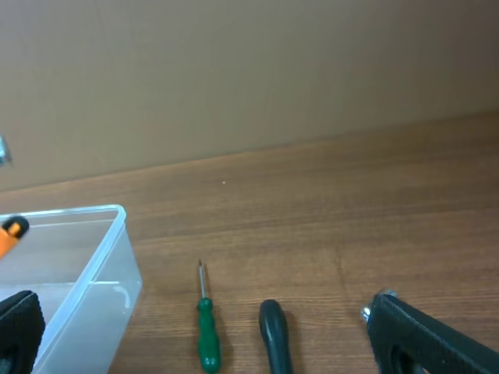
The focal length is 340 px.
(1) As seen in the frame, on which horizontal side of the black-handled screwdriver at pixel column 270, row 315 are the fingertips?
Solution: left
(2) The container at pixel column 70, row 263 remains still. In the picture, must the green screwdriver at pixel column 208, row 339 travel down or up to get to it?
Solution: up
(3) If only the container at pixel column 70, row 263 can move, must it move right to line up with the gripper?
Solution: yes
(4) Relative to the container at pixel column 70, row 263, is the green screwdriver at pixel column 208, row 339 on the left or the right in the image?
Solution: right
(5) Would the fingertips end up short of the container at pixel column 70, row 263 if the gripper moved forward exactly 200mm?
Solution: yes
